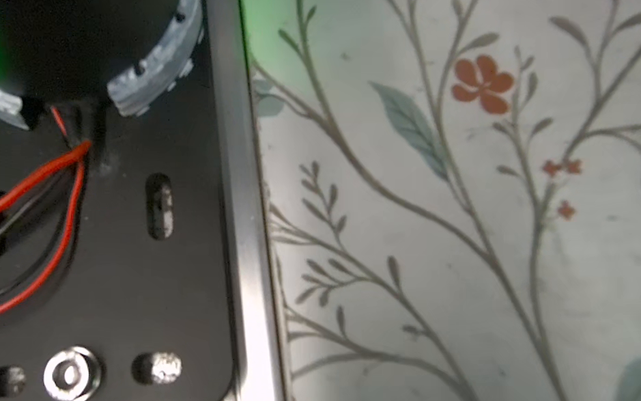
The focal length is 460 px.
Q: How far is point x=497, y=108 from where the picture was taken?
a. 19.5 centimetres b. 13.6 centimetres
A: b. 13.6 centimetres
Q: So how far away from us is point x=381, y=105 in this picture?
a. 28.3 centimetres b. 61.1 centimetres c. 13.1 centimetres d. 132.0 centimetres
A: c. 13.1 centimetres
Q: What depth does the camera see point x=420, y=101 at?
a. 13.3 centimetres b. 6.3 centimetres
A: a. 13.3 centimetres
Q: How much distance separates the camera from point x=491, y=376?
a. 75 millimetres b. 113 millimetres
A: b. 113 millimetres
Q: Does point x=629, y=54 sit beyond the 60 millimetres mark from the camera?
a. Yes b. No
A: a. Yes
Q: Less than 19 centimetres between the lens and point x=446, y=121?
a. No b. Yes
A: b. Yes
